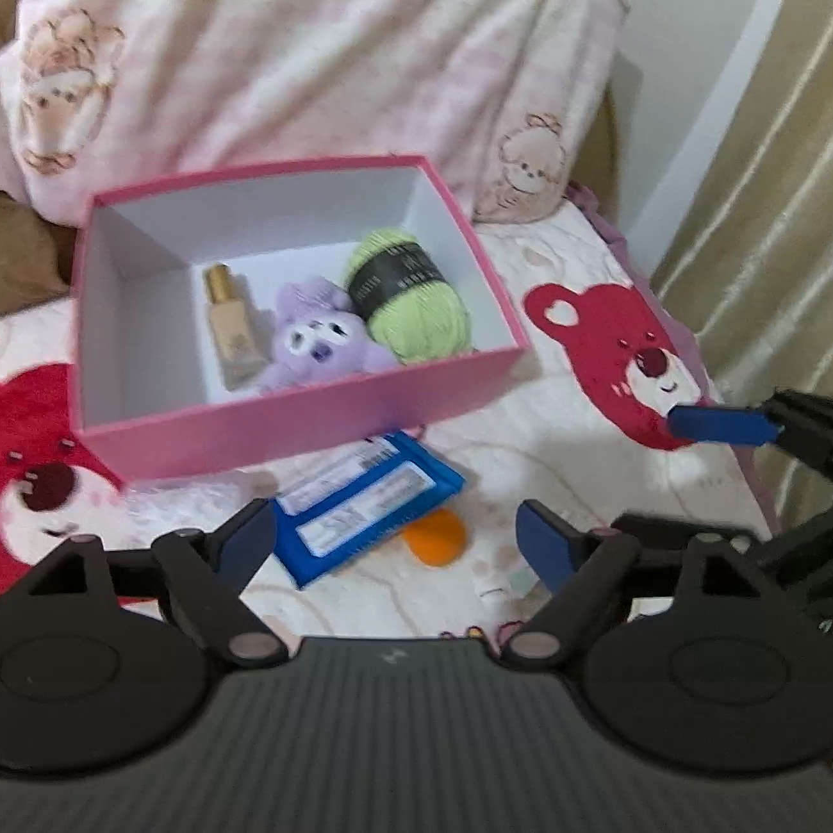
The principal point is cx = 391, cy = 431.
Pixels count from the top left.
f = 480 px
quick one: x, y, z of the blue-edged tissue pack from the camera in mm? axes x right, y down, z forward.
-4, 54, 341
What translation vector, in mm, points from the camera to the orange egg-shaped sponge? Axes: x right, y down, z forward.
32, 92, 331
